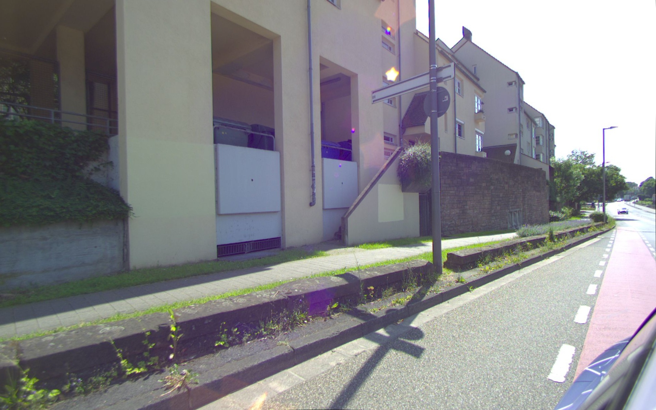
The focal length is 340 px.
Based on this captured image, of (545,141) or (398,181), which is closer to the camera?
(398,181)

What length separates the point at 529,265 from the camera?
851 cm

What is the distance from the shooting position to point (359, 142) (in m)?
12.5

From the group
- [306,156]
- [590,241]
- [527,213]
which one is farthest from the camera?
[527,213]

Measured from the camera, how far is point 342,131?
59.3ft

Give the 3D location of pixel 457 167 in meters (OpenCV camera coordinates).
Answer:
(6.18, -1.48, 15.64)

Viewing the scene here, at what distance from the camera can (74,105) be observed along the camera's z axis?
29.0 feet

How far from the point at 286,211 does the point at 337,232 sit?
8.26ft

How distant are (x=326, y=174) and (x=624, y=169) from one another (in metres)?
61.8

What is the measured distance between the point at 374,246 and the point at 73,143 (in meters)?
7.50

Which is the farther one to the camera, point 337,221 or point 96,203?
point 337,221

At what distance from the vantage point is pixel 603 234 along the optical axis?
18178 millimetres

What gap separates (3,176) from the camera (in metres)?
5.57

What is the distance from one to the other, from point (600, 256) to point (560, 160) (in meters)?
33.7

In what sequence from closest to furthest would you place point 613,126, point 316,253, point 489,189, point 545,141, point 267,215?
point 316,253 → point 267,215 → point 489,189 → point 613,126 → point 545,141

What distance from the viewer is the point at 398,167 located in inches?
507

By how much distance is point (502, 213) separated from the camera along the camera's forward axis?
1906 centimetres

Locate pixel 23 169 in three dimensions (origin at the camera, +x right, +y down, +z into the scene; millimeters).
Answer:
(-5113, -508, 5771)

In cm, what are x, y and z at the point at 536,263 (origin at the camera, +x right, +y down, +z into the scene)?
(557, 158, 885)

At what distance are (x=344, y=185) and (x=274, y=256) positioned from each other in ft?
14.6

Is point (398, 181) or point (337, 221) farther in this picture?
point (398, 181)

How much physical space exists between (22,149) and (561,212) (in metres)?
43.4

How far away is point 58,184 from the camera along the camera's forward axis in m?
6.05
